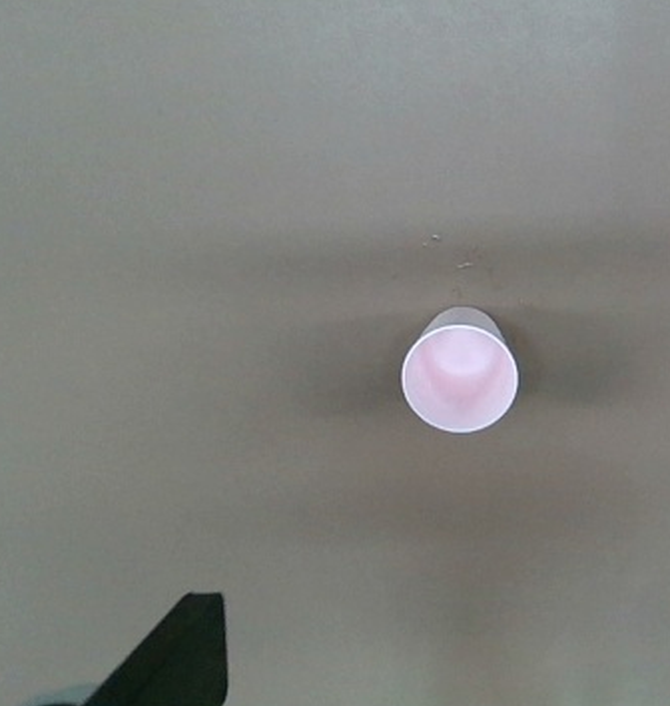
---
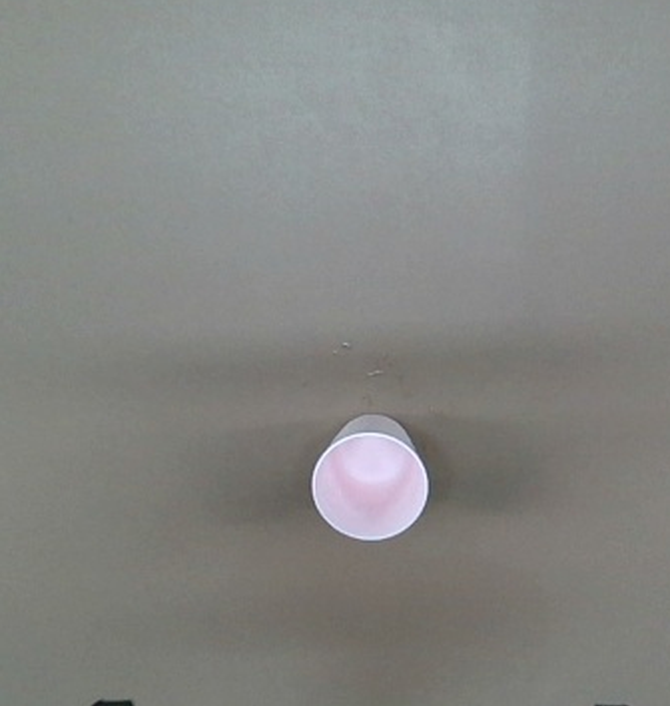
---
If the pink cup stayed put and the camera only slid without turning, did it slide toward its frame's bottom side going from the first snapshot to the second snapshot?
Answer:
No
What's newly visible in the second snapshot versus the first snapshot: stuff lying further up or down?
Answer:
Up
